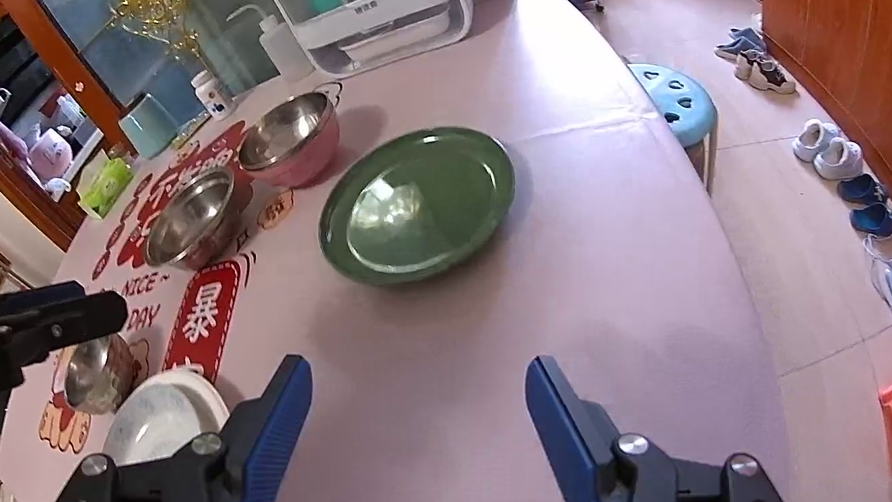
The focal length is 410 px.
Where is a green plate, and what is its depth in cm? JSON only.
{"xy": [422, 201], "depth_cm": 35.2}
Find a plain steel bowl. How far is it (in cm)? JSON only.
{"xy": [93, 396], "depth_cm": 30.3}
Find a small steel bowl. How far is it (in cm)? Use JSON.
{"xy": [179, 235], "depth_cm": 46.6}
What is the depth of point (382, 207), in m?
0.365
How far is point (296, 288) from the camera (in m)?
0.355
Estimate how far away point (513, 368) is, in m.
0.245
